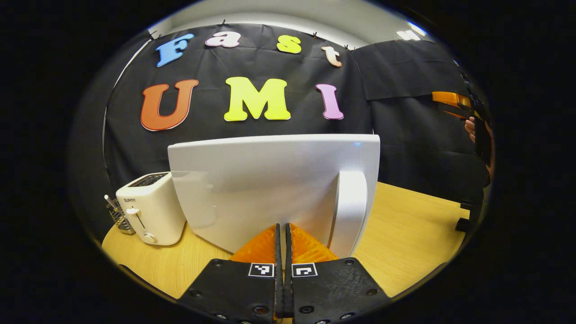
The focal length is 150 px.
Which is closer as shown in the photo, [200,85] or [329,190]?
[329,190]

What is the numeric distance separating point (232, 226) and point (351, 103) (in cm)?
111.3

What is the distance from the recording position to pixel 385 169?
0.94 m

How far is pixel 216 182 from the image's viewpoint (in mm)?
165

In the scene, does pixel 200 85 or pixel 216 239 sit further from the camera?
pixel 200 85

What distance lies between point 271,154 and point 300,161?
2.9cm

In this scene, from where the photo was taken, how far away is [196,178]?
177 millimetres

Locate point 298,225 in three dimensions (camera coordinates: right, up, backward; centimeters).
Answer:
(1.3, -7.6, -14.6)

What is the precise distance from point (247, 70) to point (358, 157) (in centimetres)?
82.3

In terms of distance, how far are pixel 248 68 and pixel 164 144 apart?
0.64 metres

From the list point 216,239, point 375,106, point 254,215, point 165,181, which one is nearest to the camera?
point 254,215

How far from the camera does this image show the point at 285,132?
0.73m

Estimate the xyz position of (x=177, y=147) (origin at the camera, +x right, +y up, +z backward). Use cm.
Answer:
(-17.4, 3.1, -17.9)

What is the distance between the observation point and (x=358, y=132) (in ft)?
3.11

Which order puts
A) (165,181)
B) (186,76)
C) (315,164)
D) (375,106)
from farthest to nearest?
(375,106) > (186,76) > (165,181) > (315,164)

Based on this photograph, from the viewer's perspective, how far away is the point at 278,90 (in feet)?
2.31

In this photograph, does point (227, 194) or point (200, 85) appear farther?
point (200, 85)

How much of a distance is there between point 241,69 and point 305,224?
858 millimetres

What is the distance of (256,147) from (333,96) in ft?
2.98

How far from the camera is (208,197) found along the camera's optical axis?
0.588 feet

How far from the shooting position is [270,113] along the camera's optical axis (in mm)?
698

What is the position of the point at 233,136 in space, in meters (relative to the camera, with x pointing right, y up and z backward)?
(-0.252, 0.152, -0.637)

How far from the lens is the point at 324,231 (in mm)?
140
